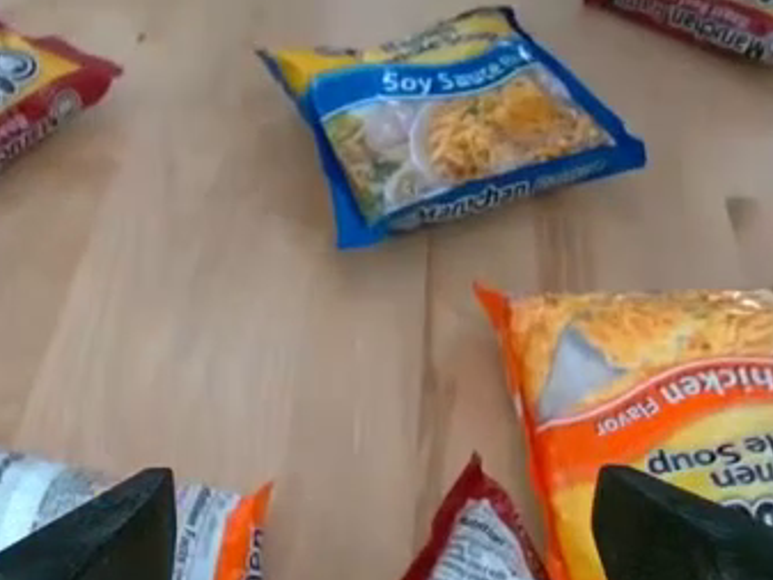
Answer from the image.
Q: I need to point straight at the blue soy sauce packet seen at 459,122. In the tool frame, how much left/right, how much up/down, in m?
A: Right by 0.045 m; up by 0.050 m
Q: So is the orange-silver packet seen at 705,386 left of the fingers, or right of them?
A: Right
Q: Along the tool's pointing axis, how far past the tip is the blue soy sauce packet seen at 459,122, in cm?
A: 21.9 cm
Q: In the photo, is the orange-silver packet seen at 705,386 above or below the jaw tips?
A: Above
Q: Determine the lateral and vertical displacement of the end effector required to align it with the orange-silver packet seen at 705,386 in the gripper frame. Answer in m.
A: Right by 0.117 m; down by 0.031 m
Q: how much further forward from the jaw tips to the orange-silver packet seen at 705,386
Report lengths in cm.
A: 13.4 cm
